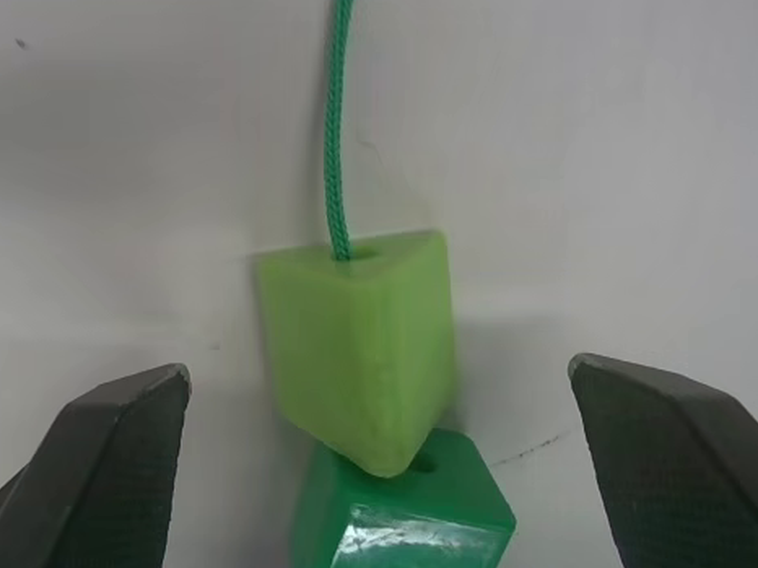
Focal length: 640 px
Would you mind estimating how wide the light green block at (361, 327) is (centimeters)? About 3.2 centimeters.
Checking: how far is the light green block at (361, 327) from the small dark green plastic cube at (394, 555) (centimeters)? That's roughly 3.7 centimeters.
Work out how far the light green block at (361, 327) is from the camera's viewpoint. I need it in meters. About 0.090 meters.
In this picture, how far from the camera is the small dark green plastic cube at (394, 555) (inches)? Roughly 3.9 inches.
